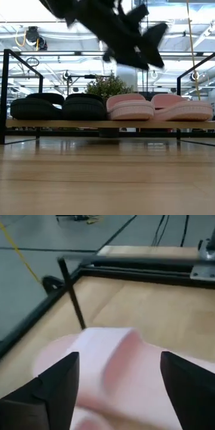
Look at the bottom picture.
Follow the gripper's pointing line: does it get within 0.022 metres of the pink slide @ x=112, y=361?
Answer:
no
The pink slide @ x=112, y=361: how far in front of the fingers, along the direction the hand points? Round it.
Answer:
approximately 8 centimetres
